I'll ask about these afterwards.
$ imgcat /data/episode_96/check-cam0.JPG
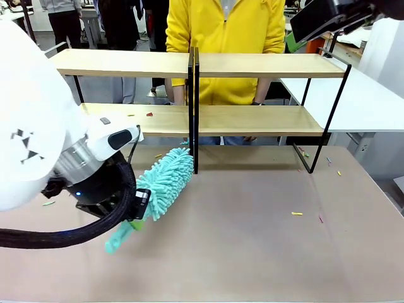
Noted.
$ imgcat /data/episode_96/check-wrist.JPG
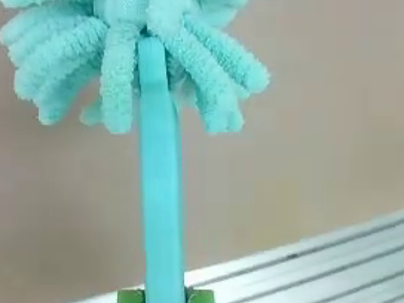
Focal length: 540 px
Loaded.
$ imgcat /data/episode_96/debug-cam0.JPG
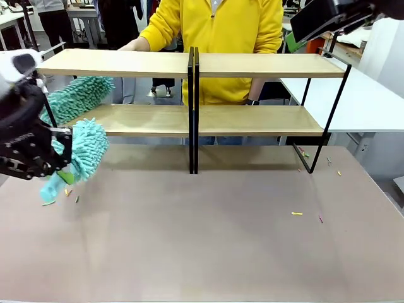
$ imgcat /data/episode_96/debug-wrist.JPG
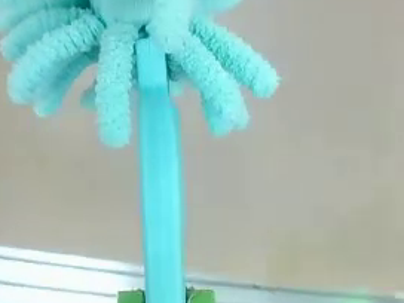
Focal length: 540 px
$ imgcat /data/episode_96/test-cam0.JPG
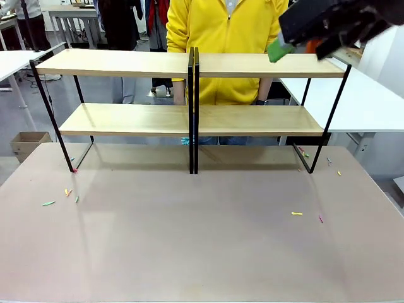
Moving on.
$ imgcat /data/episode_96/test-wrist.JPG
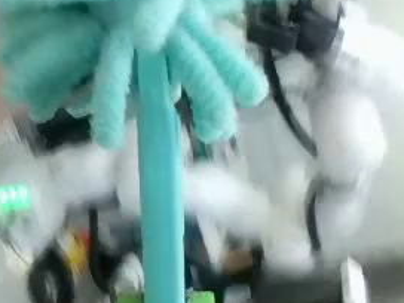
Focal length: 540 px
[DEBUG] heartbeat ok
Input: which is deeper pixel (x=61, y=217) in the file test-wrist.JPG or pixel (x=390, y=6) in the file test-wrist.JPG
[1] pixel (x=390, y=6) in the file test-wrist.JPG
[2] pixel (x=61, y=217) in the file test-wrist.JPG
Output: 1
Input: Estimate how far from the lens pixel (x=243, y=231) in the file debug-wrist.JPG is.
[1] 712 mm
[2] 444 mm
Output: 2
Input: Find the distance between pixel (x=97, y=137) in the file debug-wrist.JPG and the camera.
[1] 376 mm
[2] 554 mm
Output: 1
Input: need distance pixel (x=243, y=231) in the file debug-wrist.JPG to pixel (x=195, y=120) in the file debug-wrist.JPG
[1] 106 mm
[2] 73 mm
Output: 1
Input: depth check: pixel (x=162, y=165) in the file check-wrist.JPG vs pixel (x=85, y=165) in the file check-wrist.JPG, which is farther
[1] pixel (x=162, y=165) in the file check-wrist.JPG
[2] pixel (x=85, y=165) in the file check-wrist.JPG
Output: 2
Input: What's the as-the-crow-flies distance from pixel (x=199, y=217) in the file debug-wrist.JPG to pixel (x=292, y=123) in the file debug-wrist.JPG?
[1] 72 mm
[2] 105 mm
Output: 2
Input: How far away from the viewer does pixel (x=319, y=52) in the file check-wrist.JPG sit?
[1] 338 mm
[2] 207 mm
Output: 1
